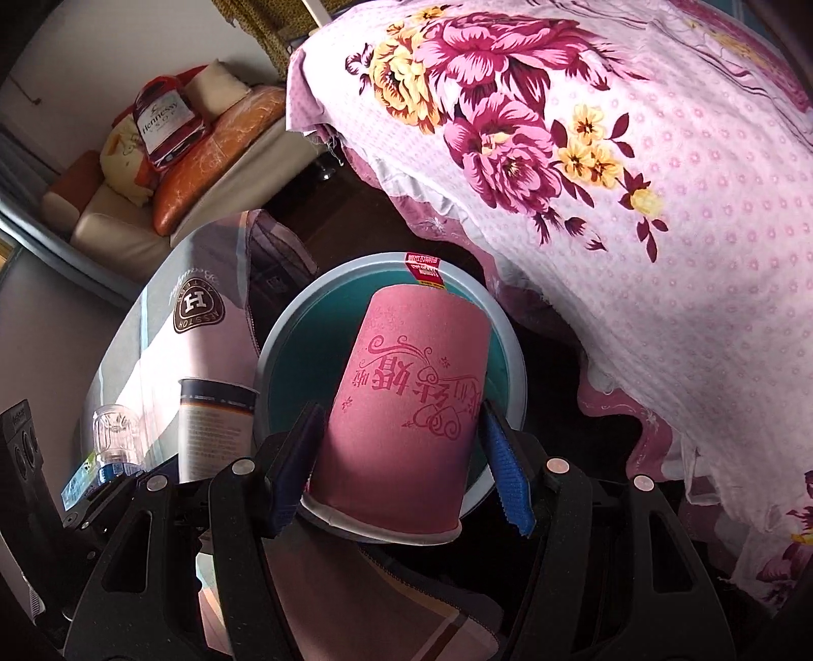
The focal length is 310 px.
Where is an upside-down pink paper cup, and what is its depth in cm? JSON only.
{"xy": [406, 422], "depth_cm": 8.8}
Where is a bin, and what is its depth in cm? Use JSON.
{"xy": [289, 366], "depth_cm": 29.2}
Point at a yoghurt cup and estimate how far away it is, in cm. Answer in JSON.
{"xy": [215, 427], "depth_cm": 20.6}
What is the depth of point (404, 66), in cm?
21.7
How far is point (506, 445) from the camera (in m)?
0.083
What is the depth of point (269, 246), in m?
0.493
